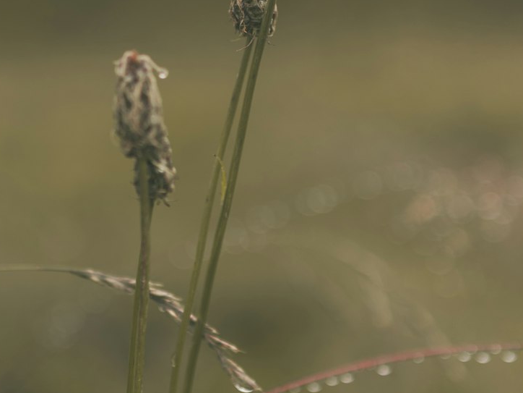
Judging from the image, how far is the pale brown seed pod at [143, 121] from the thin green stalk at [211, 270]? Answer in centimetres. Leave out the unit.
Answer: 4.3
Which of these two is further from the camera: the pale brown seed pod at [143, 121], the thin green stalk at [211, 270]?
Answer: thin green stalk
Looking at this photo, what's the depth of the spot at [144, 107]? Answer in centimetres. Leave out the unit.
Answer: 18.4
